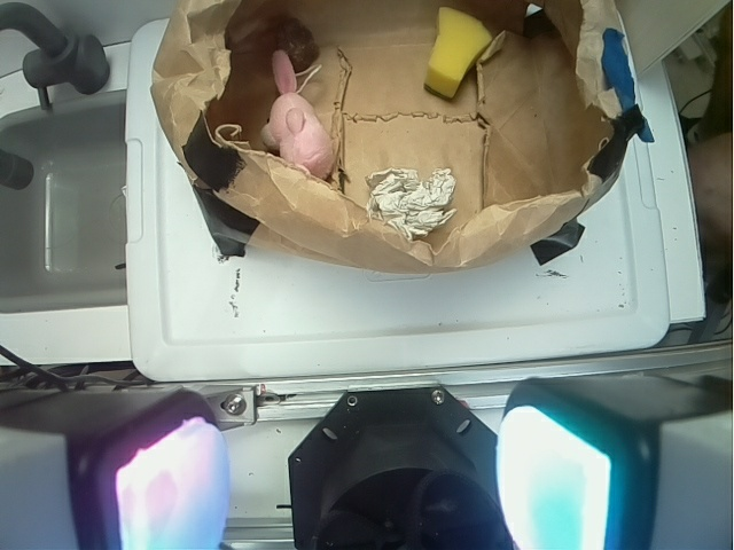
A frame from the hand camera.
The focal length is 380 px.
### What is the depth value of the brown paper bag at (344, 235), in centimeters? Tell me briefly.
The brown paper bag at (344, 235) appears at a camera distance of 16 centimeters.

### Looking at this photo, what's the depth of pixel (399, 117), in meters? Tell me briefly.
Relative to the camera, pixel (399, 117) sits at a depth of 0.29 meters.

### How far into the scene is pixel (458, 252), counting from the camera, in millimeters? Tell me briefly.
Pixel (458, 252) has a depth from the camera of 155 millimeters.

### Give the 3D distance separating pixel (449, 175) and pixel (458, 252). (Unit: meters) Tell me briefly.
A string stretched from pixel (449, 175) to pixel (458, 252) would measure 0.10 meters.

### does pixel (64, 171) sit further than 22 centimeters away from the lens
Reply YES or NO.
YES.

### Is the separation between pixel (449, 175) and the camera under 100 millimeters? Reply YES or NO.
NO.

